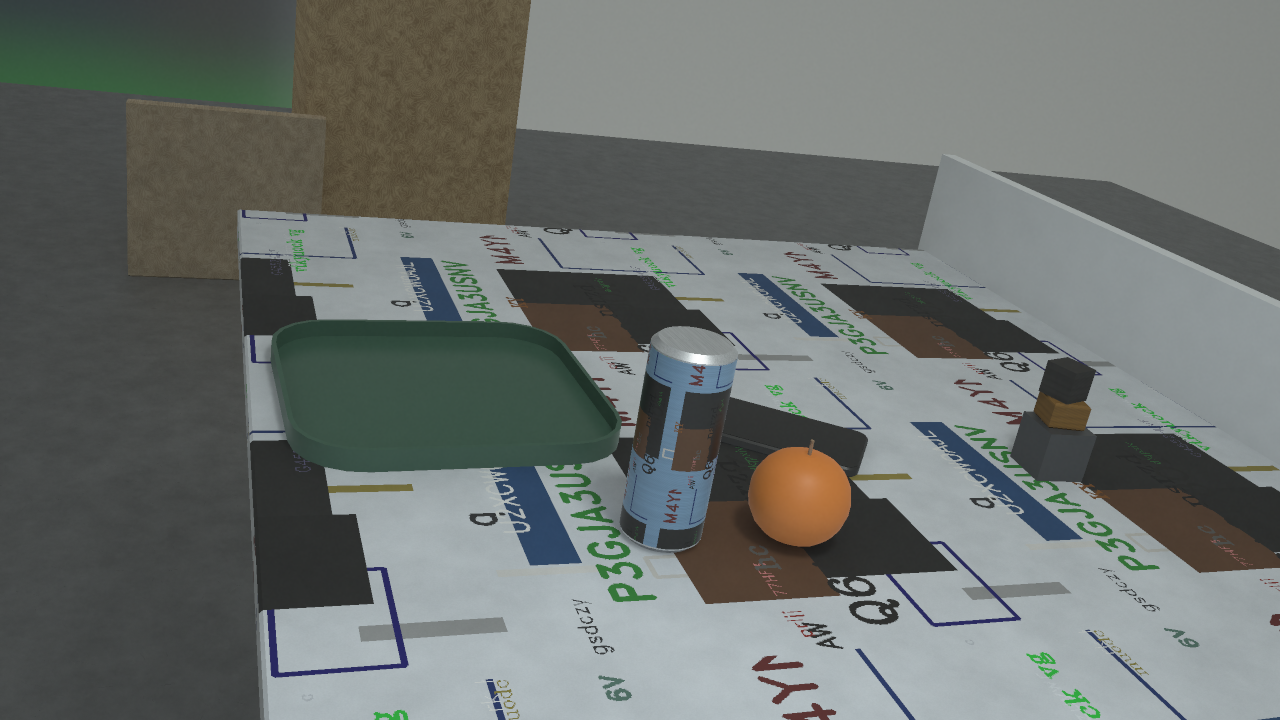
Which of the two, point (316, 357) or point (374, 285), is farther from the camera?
point (374, 285)

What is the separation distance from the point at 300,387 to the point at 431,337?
152 mm

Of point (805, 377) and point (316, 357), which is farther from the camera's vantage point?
point (805, 377)

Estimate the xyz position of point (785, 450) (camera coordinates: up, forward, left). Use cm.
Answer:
(-5.8, 74.3, -9.4)

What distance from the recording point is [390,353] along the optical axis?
36.46 inches

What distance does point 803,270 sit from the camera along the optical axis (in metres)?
1.344

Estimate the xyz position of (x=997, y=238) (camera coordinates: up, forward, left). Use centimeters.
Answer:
(14.6, 138.0, -42.9)

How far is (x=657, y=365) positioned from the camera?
67.5 cm

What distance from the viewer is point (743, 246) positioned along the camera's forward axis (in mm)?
1400

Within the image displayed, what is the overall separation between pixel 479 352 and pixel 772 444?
259mm

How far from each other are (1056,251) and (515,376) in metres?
0.683

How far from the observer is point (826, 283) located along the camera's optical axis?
1.310 m

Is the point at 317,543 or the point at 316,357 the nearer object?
the point at 317,543

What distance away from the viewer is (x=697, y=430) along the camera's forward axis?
681mm

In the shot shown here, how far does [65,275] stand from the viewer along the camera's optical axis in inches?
112.79

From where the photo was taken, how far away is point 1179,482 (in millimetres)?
942

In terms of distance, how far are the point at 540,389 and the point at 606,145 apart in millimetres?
4552
